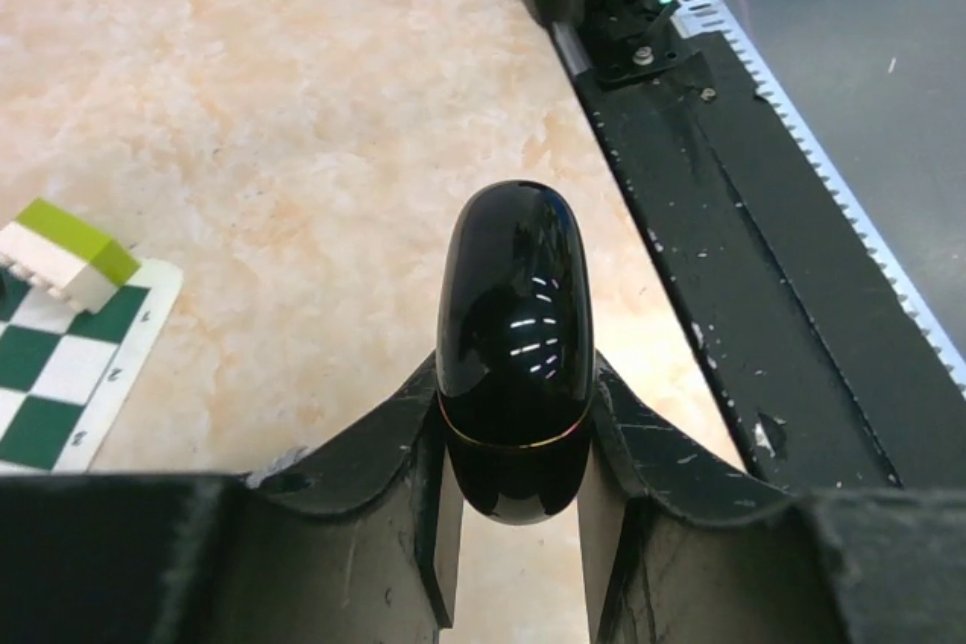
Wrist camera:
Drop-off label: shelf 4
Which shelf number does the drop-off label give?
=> Shelf 4
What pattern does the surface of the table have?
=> Beige marbling
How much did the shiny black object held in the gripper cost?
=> I can't tell its price from a photo.
Work out how far the glossy black capsule-shaped charging case at pixel [517, 295] is from the beige marbled tabletop at pixel [289, 113]. Give it in centimeters. Answer in JSON.
=> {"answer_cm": 41.7}
Judging by the image, how wide do you think the glossy black capsule-shaped charging case at pixel [517, 295] is? Give it in centimeters. Answer in JSON.
=> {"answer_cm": 2.3}
I'd like the distance from the camera to the beige marbled tabletop at pixel [289, 113]. Give it in centimeters. Answer in JSON.
=> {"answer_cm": 46.0}
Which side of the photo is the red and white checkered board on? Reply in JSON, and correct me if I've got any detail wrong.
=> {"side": "left", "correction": "the checkered board is green and white, not red and white"}
